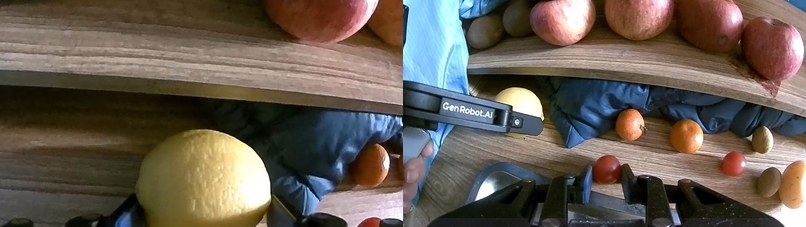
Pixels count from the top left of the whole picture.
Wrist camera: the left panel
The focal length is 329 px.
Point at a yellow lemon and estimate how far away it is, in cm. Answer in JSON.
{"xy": [203, 187], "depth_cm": 11.5}
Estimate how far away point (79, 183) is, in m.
0.156
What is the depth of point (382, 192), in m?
0.205
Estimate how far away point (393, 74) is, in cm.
16.9
